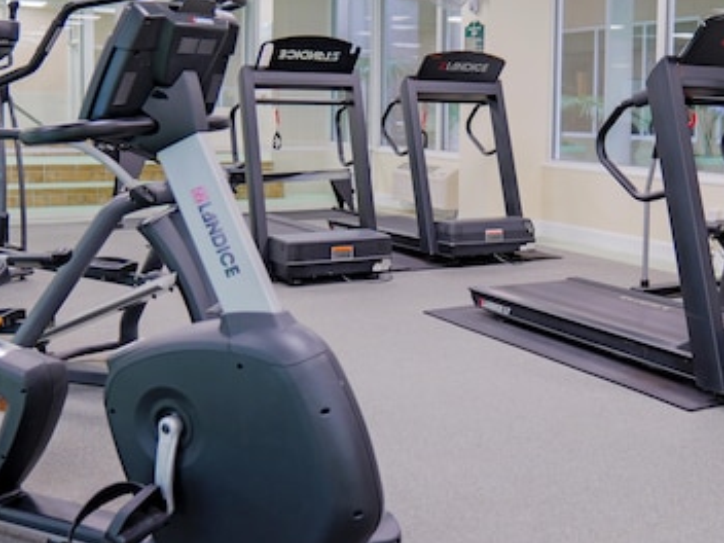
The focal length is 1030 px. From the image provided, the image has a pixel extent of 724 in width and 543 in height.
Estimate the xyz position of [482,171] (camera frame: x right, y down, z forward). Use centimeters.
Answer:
(110, -91, 951)

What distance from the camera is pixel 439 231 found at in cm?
734

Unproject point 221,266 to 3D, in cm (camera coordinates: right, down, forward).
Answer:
(-30, -1, 219)

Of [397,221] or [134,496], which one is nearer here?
[134,496]

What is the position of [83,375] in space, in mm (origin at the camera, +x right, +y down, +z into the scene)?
(-1083, 404, 3985)

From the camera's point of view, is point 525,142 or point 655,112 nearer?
point 655,112

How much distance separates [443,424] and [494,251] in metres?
3.79

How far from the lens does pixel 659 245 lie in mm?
7918

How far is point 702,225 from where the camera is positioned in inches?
157

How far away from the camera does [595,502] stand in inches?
117

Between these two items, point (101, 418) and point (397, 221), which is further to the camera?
point (397, 221)

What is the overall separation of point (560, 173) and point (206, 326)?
7320 mm

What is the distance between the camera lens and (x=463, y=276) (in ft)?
22.7

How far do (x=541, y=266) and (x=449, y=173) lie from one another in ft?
9.45

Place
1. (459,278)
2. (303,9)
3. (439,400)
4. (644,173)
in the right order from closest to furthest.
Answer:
(439,400) → (459,278) → (644,173) → (303,9)

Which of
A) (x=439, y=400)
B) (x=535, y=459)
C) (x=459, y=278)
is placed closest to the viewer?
(x=535, y=459)

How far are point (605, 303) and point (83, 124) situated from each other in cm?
342

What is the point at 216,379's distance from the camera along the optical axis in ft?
7.08

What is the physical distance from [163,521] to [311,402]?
0.46m

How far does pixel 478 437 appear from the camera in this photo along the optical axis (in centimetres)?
358

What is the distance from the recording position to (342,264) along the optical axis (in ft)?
21.8

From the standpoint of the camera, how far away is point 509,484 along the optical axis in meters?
3.12

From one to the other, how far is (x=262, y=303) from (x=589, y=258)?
6.00m
